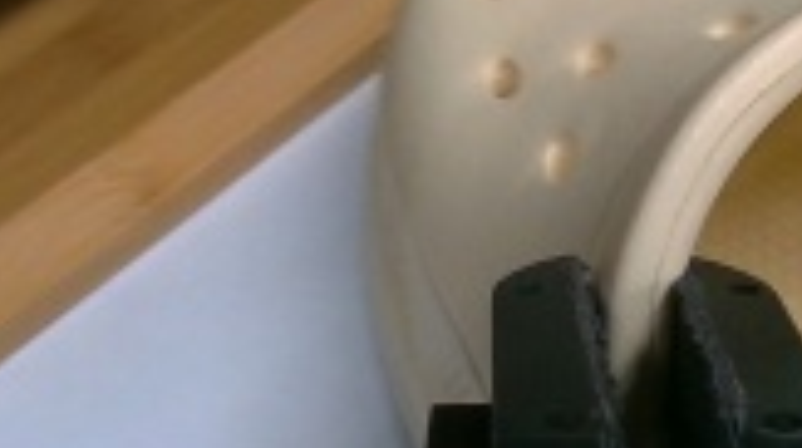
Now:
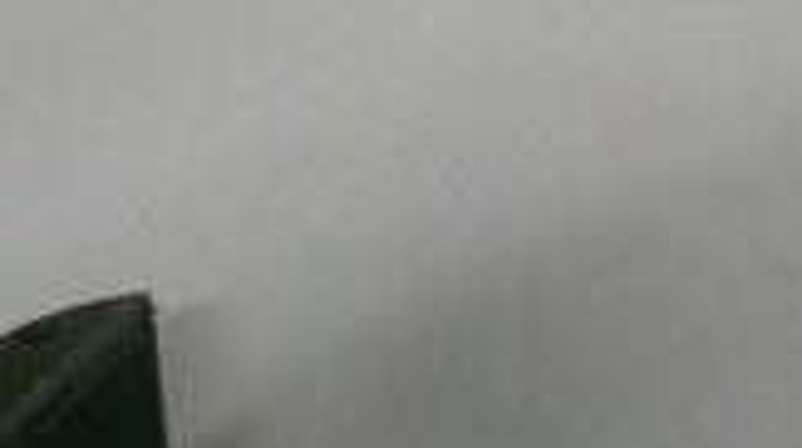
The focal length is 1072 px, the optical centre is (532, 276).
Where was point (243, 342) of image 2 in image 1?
out of view
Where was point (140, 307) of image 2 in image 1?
on the gripper
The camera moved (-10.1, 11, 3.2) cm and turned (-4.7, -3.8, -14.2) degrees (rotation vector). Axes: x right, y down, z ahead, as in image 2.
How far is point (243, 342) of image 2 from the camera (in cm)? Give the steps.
Match in image 1: out of view, so can't triangulate
Estimated depth ≈ 10.4 cm
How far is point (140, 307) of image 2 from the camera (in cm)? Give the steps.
Match in image 1: it moves with the camera, so can't triangulate
Estimated depth ≈ 9.1 cm
